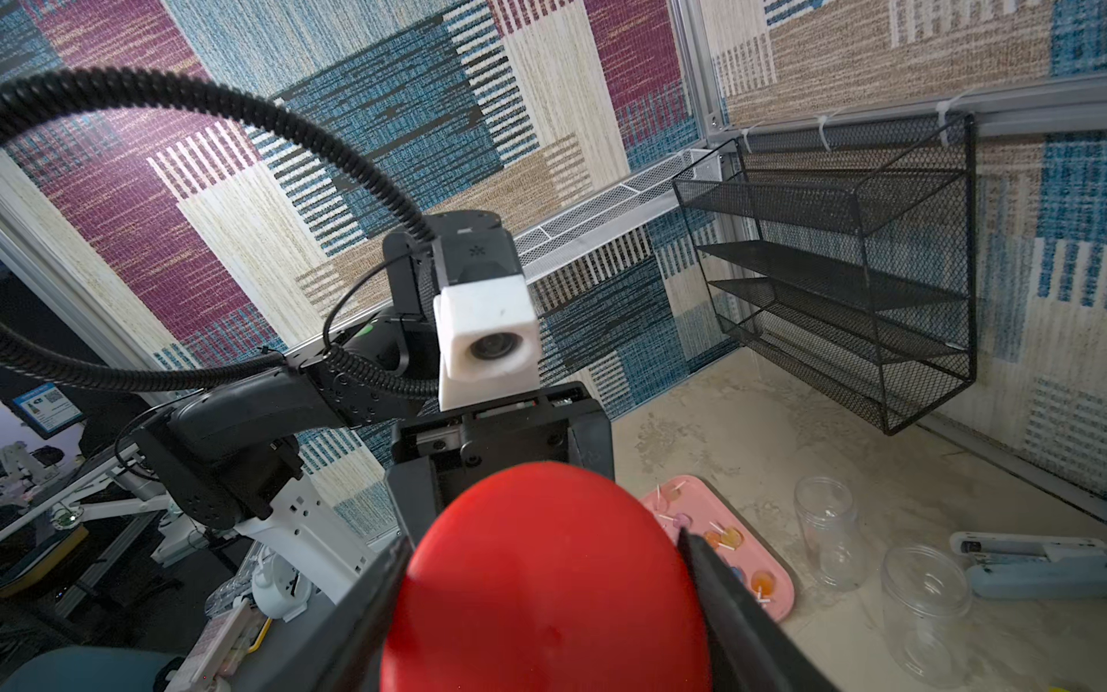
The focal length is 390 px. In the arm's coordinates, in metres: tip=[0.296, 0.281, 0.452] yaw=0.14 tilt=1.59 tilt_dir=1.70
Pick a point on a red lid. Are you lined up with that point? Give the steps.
Red lid: at (548, 594)
Spot straight below the gripper: (549, 564)
Gap right in the image ≈ 0.005 m
Gap up in the image ≈ -0.017 m
Image right, in the arm's axes = (cos(yaw), sin(yaw)) = (cos(0.14), sin(0.14)) = (0.990, 0.140)
Image up, in the arm's axes = (-sin(yaw), cos(yaw)) = (-0.140, 0.990)
Move = gap right × image right + gap up × image up = 0.005 × (0.990, 0.140) + (-0.017) × (-0.140, 0.990) = (0.007, -0.016) m
New position = tip + move = (0.296, 0.281) + (0.007, -0.016) = (0.303, 0.265) m
Length of the move = √(0.007² + (-0.016)²) = 0.017 m
Lined up (within 0.02 m)? 0.017 < 0.02, so yes
